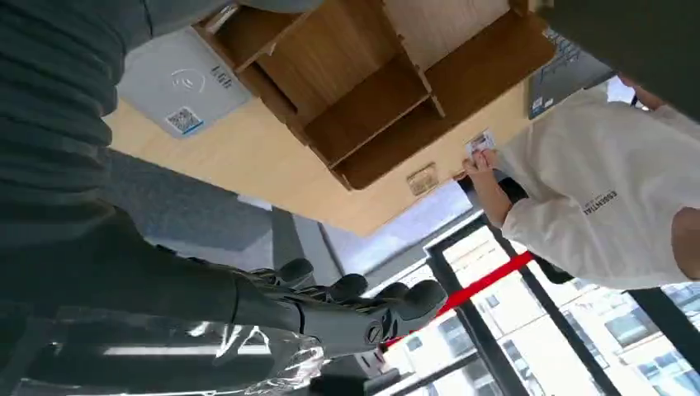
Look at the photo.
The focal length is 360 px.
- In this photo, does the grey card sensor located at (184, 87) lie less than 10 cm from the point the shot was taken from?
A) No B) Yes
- A) No
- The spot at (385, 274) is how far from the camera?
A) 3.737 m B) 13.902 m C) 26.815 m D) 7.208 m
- A) 3.737 m
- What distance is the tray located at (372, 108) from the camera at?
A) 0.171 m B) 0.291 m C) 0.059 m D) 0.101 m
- B) 0.291 m
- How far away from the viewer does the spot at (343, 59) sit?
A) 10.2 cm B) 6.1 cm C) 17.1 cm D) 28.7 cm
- D) 28.7 cm
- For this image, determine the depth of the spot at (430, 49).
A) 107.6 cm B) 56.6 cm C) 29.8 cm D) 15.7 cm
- C) 29.8 cm
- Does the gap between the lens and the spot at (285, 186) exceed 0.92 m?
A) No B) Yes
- A) No
